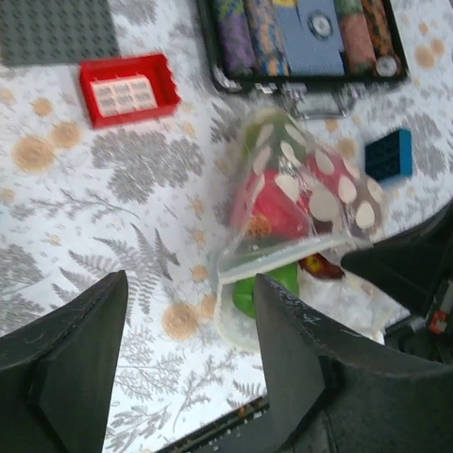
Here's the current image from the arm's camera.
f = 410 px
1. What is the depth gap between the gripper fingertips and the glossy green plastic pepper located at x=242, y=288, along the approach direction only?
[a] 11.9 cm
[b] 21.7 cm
a
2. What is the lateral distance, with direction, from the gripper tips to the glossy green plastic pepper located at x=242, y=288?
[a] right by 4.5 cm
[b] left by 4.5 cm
a
